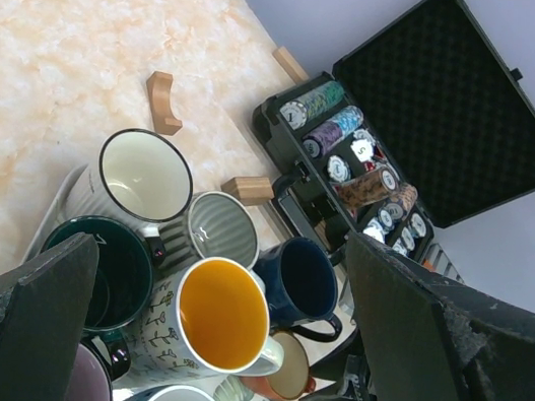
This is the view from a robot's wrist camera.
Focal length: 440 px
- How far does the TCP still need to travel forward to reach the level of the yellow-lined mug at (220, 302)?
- Roughly 8.7 centimetres.
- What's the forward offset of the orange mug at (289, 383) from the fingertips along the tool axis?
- 4.9 centimetres or so.
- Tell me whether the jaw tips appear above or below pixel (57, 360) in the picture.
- The jaw tips appear above pixel (57, 360) in the picture.
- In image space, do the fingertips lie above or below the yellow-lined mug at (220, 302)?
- The fingertips appear above the yellow-lined mug at (220, 302) in the photo.
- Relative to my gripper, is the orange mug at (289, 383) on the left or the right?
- Right, judging by the image.
